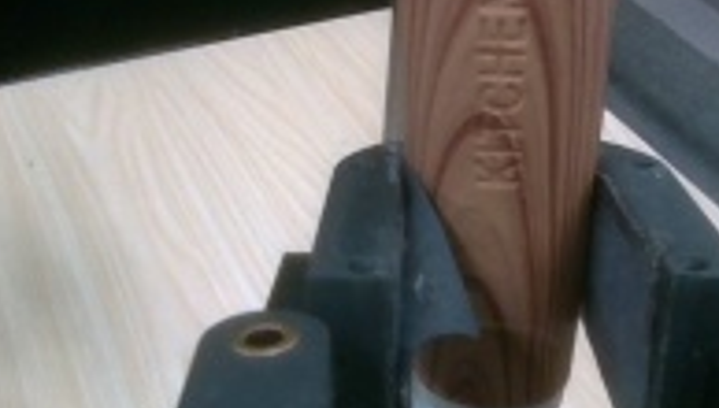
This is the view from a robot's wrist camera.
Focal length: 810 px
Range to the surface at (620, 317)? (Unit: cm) 8.6 centimetres
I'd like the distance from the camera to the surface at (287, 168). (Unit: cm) 54.1 centimetres
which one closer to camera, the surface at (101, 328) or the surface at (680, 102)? the surface at (101, 328)
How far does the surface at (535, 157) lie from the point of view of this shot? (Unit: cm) 9.0 centimetres
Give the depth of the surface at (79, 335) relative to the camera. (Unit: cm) 44.1 centimetres
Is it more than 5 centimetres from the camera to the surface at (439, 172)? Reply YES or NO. YES
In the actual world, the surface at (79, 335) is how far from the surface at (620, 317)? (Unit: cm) 39.9 centimetres
